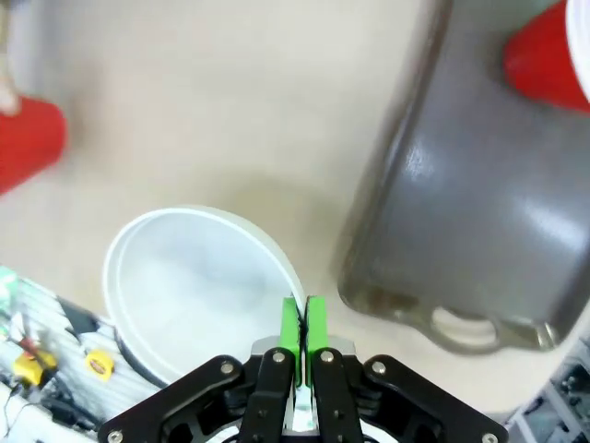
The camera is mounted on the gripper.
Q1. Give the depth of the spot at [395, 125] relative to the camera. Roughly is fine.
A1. 9 in

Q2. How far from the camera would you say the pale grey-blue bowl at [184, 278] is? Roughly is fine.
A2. 7 in

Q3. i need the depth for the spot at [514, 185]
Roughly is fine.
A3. 10 in

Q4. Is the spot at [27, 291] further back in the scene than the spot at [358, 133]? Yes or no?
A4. yes

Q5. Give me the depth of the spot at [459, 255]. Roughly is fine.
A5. 11 in

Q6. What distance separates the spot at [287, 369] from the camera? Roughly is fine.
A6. 4 in

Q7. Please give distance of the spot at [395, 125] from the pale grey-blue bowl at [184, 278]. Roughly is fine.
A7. 7 in

